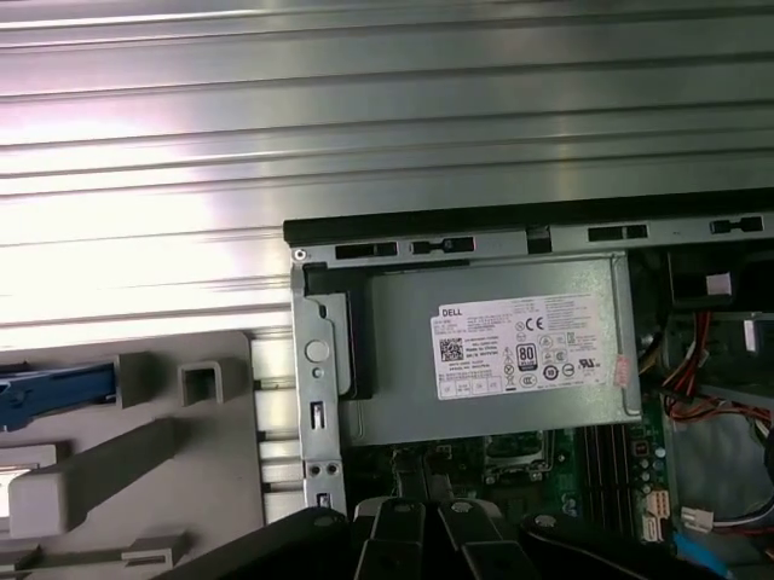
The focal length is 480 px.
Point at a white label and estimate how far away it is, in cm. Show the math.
Location: (520, 344)
Endpoints: (435, 353), (600, 338)
Size in the image = √((600 - 435)² + (353 - 338)²) = 166 px
Physical size ≈ 7.6 cm
Distance from the camera = focal length · physical size / size in the image = 480 · 7.6 / 166 = 22.0 cm
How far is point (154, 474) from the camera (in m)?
0.36
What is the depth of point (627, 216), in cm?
21.0
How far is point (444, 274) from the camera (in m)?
0.22
